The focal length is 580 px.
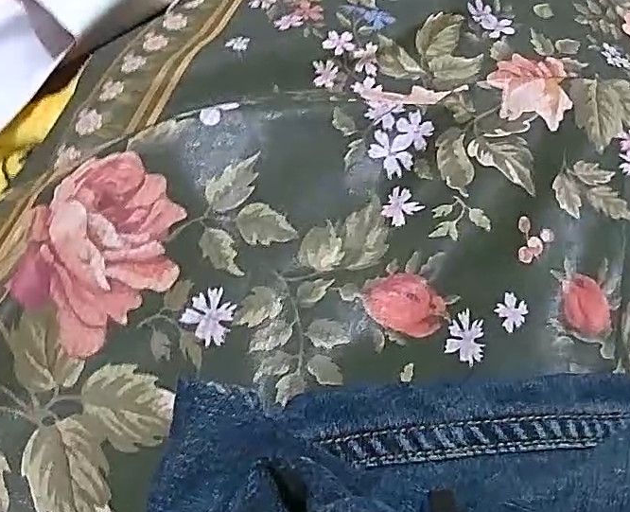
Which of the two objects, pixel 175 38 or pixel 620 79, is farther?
pixel 175 38

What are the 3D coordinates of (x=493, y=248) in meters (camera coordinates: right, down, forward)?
(0.055, -0.003, 0.176)

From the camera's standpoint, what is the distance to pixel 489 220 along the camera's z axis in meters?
0.179

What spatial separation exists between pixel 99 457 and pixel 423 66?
8.43 inches

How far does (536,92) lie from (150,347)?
16.1 cm

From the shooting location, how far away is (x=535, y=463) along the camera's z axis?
13.1 cm

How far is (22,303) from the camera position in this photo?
131 millimetres

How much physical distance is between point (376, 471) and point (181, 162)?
0.333 feet

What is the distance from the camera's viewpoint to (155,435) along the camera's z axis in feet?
0.430

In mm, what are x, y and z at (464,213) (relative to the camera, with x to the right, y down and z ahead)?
(47, -14, 179)

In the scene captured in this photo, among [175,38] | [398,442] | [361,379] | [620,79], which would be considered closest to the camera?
[398,442]

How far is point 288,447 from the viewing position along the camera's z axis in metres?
0.118

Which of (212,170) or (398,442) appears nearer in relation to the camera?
(398,442)

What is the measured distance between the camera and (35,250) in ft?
0.461

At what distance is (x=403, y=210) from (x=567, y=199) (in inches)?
2.29

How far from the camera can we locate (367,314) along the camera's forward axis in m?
0.162

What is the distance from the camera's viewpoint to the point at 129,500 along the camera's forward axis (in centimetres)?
12.0

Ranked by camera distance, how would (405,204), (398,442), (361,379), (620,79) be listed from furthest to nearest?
1. (620,79)
2. (405,204)
3. (361,379)
4. (398,442)

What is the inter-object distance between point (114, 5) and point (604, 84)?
0.247m

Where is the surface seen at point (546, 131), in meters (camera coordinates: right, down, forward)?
(0.081, -0.047, 0.194)

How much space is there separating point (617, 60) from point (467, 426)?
0.819 feet

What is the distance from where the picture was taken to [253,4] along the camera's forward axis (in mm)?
260

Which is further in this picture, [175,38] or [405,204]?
[175,38]
